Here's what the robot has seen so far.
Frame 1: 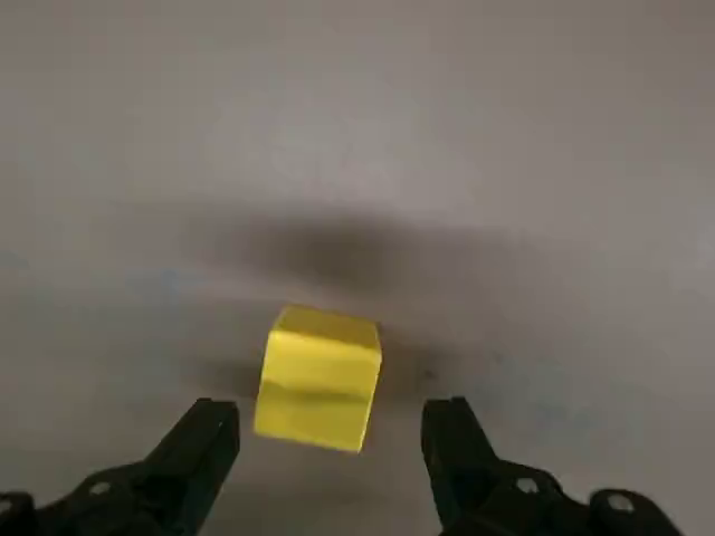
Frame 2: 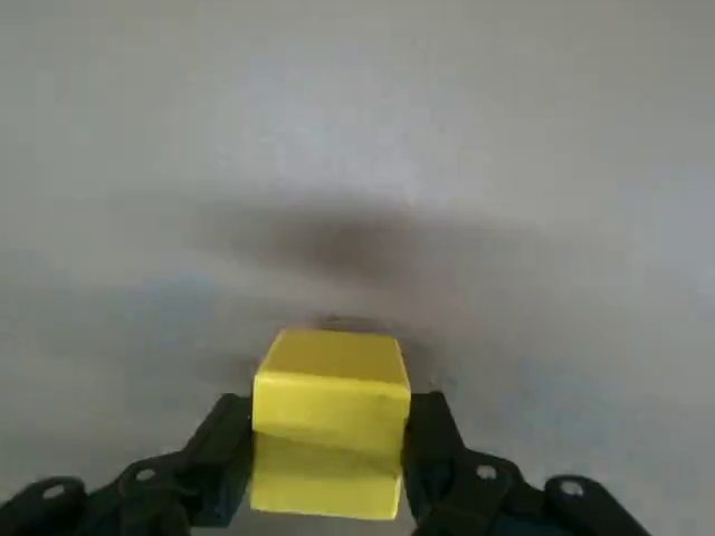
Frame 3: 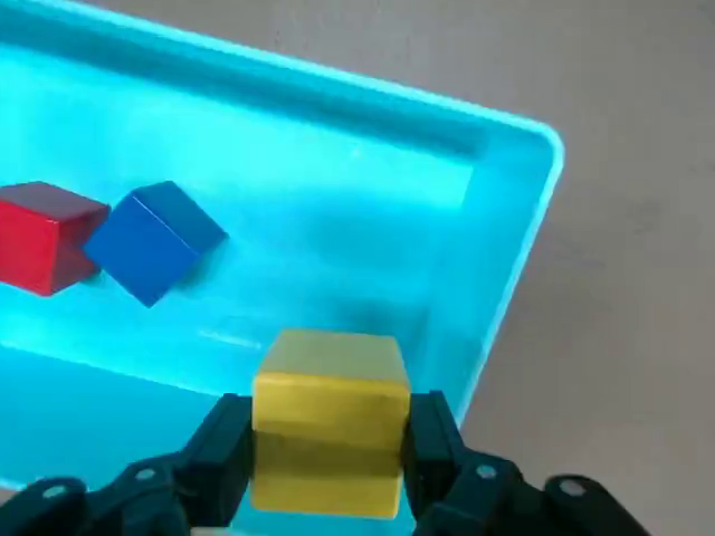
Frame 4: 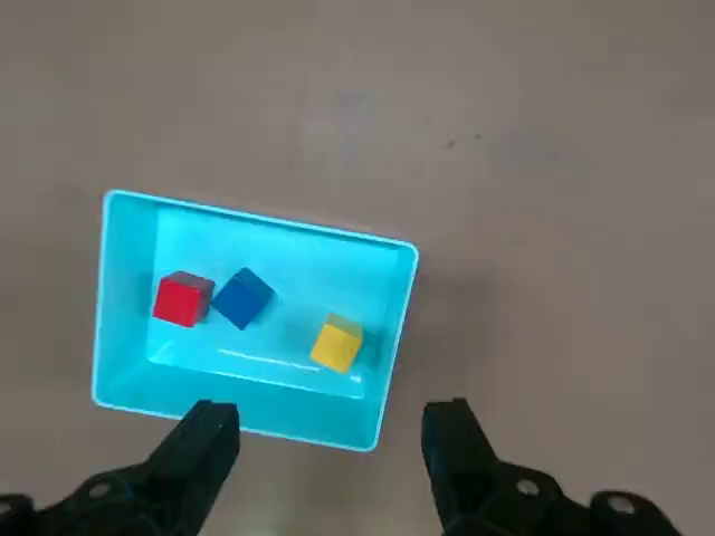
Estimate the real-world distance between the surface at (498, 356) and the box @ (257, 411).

0.311 m

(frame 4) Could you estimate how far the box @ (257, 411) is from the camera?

0.510 m

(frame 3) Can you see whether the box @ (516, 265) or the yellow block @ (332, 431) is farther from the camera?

The box

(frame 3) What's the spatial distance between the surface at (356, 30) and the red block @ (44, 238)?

0.210 m

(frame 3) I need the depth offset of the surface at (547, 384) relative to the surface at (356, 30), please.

0.068 m

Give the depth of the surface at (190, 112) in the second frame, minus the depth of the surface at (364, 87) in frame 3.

0.045 m

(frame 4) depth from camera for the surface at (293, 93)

0.496 m

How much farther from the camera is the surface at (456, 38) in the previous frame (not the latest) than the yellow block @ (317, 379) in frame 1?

0.060 m

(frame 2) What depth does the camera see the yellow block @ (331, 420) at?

0.123 m

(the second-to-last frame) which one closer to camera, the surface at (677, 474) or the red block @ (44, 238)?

The red block @ (44, 238)

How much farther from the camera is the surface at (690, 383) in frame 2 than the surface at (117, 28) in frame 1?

0.037 m

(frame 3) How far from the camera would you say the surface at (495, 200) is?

0.219 m

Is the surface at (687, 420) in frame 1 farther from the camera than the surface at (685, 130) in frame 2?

Yes

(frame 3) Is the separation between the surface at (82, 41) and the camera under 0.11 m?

No

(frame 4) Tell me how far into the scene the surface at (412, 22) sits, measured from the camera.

0.479 m

